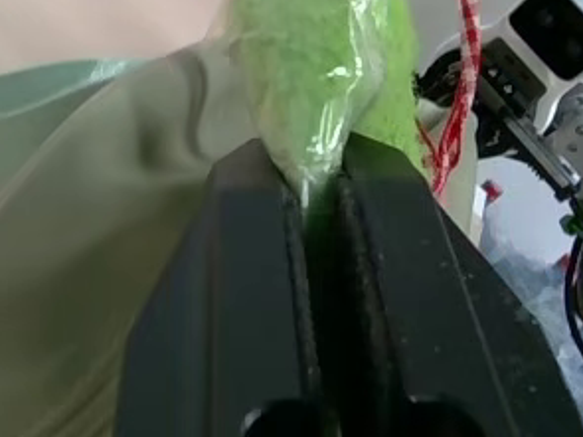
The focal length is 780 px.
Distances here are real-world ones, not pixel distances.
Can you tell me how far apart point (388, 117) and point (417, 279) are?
3.3cm

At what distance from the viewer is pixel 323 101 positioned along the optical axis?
0.08 meters

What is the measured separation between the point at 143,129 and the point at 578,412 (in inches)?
2.75

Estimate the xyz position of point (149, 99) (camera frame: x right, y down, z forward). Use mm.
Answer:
(-21, -17, 112)

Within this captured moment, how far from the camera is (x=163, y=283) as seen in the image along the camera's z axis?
0.07 m

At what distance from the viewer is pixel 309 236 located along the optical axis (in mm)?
80

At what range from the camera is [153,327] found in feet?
0.21

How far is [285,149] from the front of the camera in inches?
3.20

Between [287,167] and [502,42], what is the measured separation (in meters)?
0.29

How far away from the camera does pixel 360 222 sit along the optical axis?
0.237 ft

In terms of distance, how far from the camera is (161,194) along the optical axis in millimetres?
110

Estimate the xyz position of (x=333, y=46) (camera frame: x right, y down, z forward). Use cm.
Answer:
(0.5, -1.9, 8.7)

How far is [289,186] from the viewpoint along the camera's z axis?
7.9cm

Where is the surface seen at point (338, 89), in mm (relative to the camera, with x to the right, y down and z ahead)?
(5, -14, 85)

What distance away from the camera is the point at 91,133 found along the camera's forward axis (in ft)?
0.36

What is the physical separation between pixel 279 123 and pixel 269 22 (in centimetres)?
1.5
